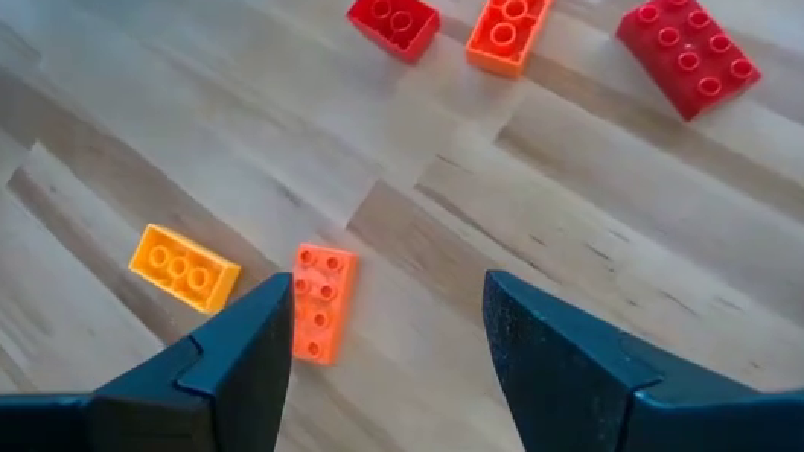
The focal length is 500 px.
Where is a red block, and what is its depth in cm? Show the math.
Pixel: (695, 61)
Opposite edges: (647, 1), (725, 99)
Span in pixels = √((725 - 647)² + (99 - 1)²) = 125 px
True span ≈ 6.3 cm
Distance = focal length × true span / span in pixels = 500 × 6.3 / 125 = 25.2 cm
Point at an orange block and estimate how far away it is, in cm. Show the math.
Pixel: (174, 261)
Opposite edges: (138, 245), (229, 293)
Span in pixels = √((229 - 138)² + (293 - 245)²) = 103 px
True span ≈ 6.7 cm
Distance = focal length × true span / span in pixels = 500 × 6.7 / 103 = 32.5 cm
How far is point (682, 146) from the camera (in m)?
0.262
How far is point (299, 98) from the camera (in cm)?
32.7
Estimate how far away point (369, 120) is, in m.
0.311
